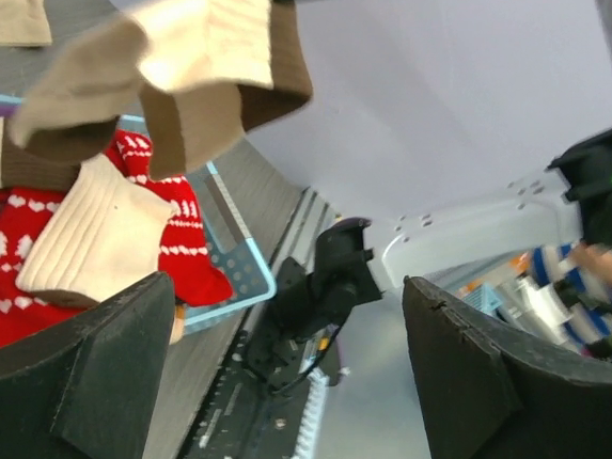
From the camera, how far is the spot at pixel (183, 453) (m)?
Approximately 0.382 meters.
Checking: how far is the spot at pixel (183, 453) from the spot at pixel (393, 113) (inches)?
Approximately 21.7 inches.
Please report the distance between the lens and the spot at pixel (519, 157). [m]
Approximately 0.714 meters.
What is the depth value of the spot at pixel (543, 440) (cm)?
Approximately 6.7 centimeters.
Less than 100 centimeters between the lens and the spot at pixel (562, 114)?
Yes.
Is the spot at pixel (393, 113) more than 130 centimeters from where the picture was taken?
No.
